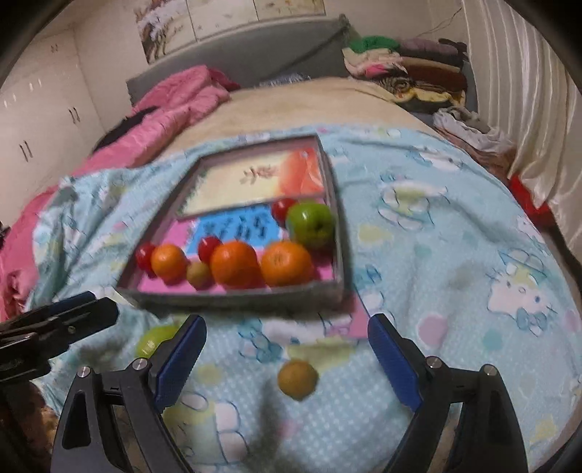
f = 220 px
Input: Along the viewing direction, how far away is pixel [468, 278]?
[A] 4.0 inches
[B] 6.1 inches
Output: B
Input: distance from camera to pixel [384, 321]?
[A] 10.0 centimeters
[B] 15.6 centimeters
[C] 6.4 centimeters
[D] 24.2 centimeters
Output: A
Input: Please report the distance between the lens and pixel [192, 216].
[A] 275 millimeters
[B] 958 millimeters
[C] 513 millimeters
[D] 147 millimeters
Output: A
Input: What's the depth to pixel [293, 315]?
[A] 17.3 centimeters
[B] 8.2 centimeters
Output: A
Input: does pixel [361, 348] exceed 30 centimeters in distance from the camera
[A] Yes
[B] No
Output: B
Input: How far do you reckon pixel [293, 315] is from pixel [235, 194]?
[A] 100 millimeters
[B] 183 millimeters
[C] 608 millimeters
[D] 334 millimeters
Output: B
